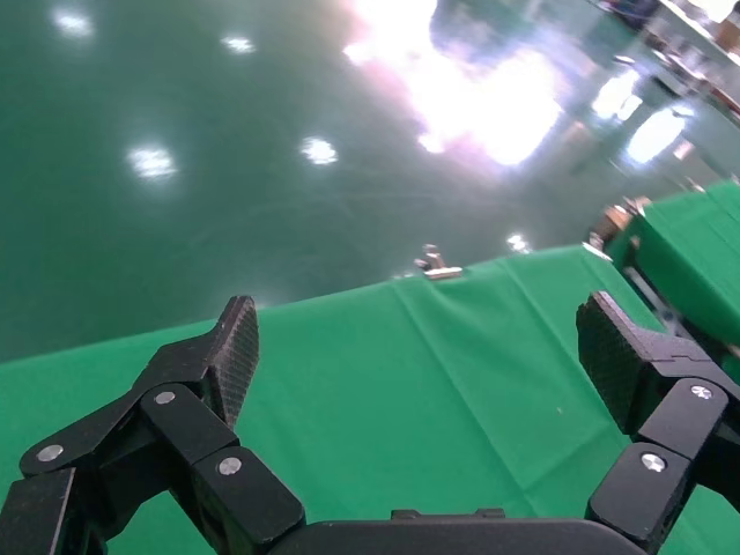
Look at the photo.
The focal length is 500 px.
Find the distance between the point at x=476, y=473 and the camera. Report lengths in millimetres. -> 604 millimetres
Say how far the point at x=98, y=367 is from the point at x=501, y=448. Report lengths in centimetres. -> 47.5 centimetres
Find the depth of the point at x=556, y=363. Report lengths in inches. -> 30.5 inches
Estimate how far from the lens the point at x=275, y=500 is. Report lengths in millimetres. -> 80 millimetres
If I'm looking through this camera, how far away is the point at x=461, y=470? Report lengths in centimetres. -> 59.7 centimetres
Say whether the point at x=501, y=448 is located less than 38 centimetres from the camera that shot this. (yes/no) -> no
